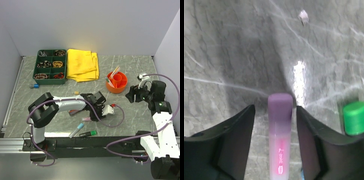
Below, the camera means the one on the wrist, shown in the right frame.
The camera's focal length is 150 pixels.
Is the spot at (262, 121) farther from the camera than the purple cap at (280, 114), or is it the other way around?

the spot at (262, 121)

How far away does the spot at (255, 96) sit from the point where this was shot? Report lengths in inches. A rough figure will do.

approximately 6 inches

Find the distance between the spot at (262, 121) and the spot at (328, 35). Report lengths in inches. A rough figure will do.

approximately 4 inches

